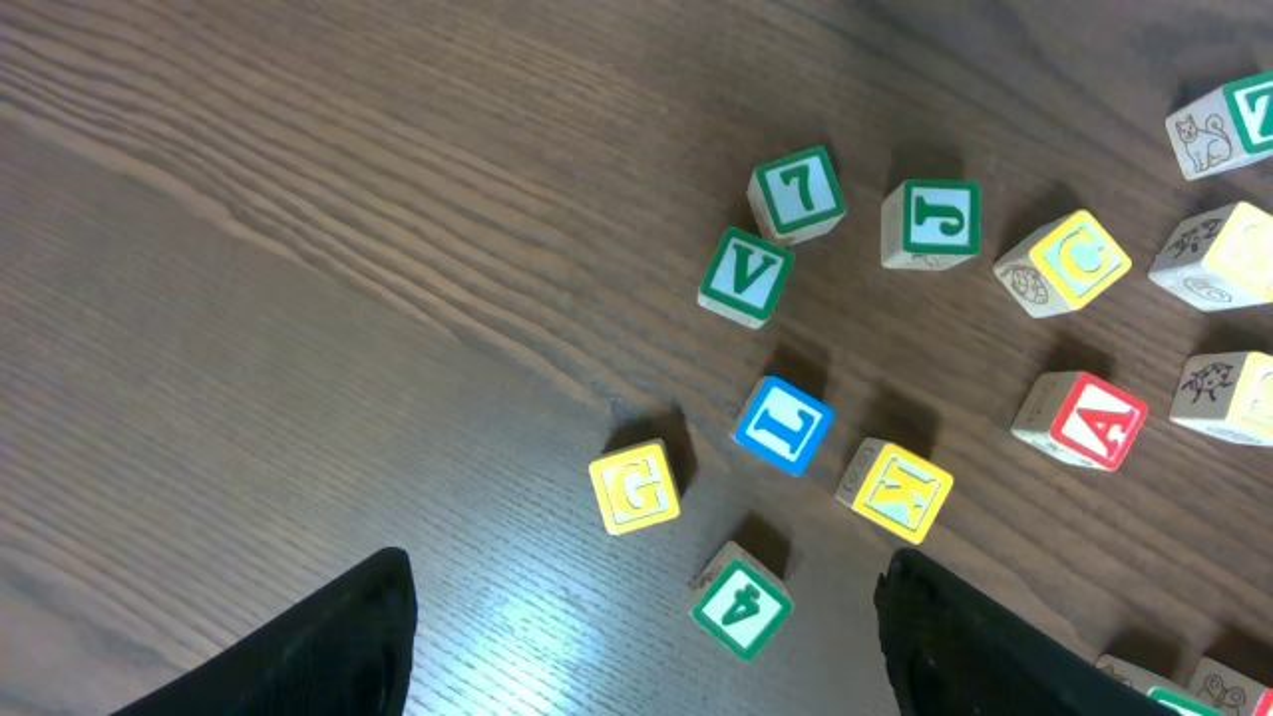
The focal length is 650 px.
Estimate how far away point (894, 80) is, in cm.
28.9
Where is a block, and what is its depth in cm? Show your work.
Location: (896, 488)
Endpoints: (849, 464), (938, 512)
Size in pixels = sqrt((938 - 849)^2 + (512 - 464)^2) = 101 px
Real size ≈ 3.8 cm
Distance = focal length * real size / size in pixels = 650 * 3.8 / 101 = 24.5 cm
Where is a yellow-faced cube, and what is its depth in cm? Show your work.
Location: (633, 486)
Endpoints: (624, 451), (646, 525)
Size in pixels = sqrt((646 - 624)^2 + (525 - 451)^2) = 77 px
Real size ≈ 3.0 cm
Distance = focal length * real size / size in pixels = 650 * 3.0 / 77 = 25.3 cm
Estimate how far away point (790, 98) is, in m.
0.292
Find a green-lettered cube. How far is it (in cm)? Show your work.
Location: (929, 215)
Endpoints: (882, 224), (979, 224)
Size in pixels = 979 - 882 = 97 px
Real size ≈ 3.7 cm
Distance = focal length * real size / size in pixels = 650 * 3.7 / 97 = 24.8 cm
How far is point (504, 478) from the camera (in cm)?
28.9
